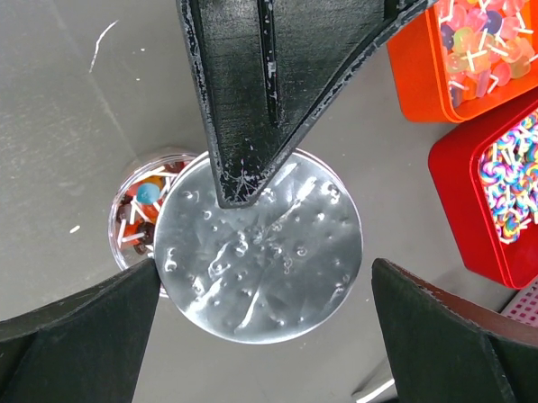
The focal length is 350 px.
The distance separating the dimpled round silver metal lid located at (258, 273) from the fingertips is 6 millimetres.
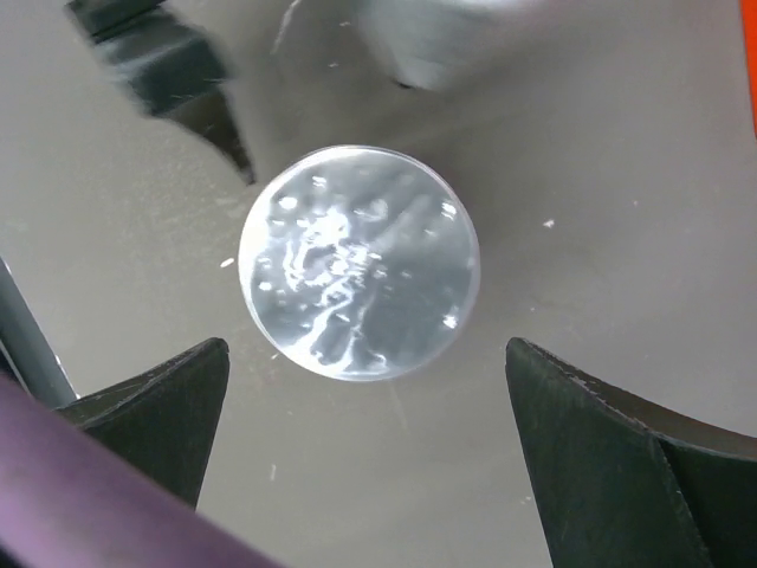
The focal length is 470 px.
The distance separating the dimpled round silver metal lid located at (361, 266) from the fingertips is 30 millimetres.
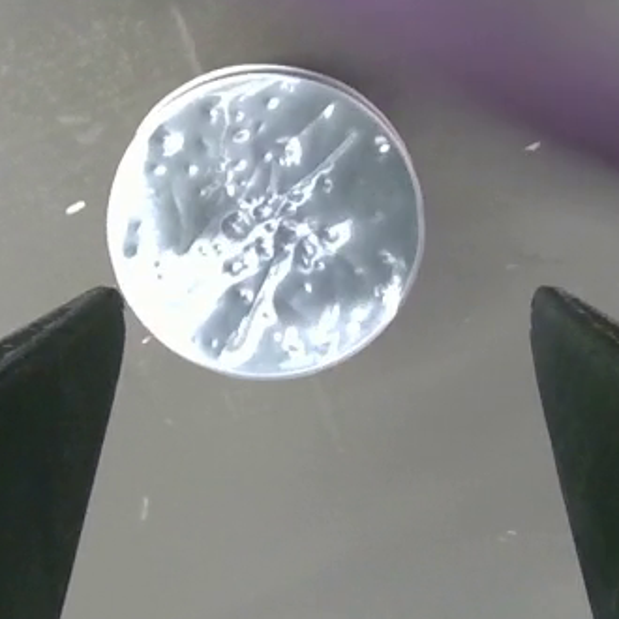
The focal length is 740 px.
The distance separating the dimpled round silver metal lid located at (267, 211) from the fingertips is 50 millimetres.
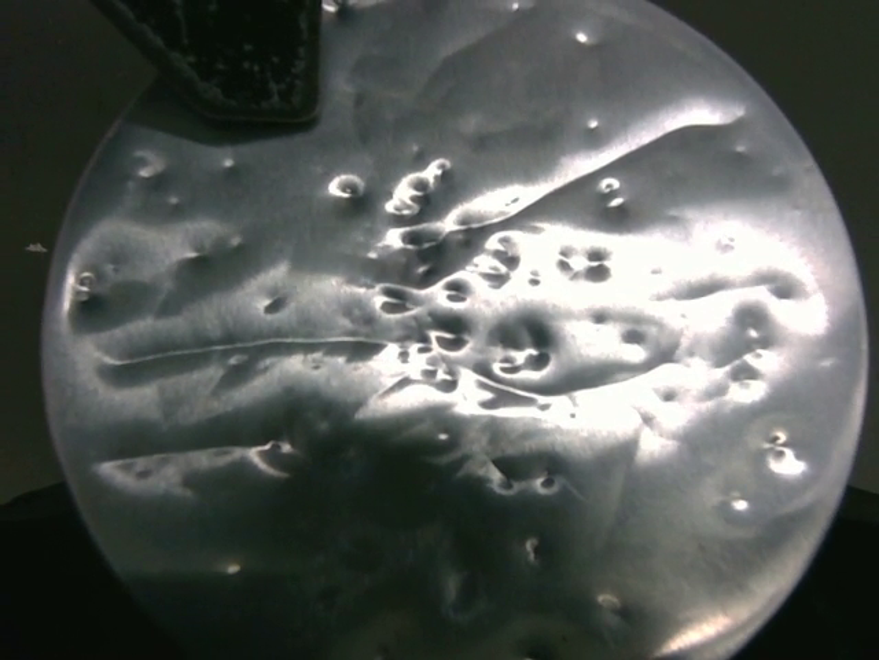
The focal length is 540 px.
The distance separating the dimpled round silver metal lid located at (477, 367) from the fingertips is 91 millimetres.
